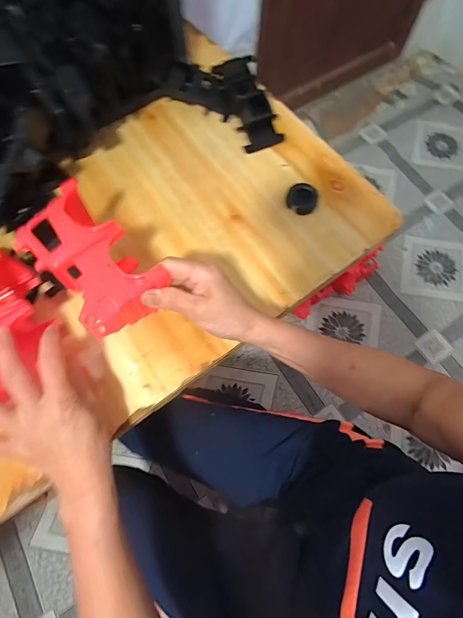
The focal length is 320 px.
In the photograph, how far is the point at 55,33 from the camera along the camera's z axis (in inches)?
14.83

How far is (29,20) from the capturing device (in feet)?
1.20

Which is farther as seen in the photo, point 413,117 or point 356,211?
point 413,117

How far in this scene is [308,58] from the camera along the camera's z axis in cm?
114.3

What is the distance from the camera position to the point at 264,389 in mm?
903

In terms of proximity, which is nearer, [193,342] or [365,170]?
[193,342]

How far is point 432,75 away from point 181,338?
165.1cm

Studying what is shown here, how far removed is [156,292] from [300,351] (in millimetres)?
159

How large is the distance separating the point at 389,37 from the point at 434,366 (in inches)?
48.61

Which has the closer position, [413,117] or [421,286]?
[421,286]

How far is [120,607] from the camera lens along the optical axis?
258mm

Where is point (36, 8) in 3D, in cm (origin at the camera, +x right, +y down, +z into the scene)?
(-22.2, -34.0, 36.9)

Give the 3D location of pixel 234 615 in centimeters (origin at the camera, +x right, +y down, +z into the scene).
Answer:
(0.4, 36.7, 38.9)

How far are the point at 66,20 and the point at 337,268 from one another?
444mm

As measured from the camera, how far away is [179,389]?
0.38 metres

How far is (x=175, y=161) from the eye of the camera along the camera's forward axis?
503mm

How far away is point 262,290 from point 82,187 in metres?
0.30

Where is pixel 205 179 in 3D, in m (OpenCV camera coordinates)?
(-0.039, -0.195, 0.490)

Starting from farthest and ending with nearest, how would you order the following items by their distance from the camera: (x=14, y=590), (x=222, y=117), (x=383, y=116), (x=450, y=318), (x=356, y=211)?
(x=383, y=116)
(x=450, y=318)
(x=14, y=590)
(x=222, y=117)
(x=356, y=211)

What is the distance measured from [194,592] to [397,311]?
876 millimetres

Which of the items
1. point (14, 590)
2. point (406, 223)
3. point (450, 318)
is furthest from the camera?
point (406, 223)

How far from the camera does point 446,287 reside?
3.350ft

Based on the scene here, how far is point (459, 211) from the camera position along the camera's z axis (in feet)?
3.66
